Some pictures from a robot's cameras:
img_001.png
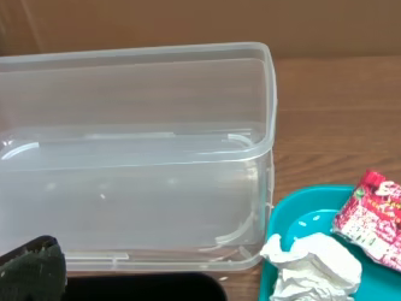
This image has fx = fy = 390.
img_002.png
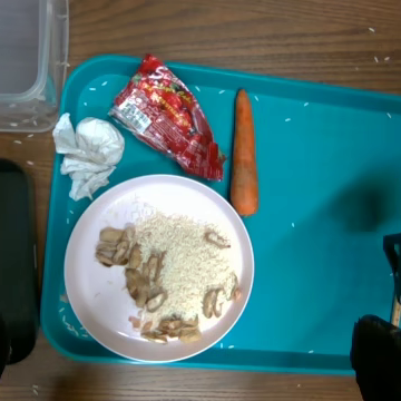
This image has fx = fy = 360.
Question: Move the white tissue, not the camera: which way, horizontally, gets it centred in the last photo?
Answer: right

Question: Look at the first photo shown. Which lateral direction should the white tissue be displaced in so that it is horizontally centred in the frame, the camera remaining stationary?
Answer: left

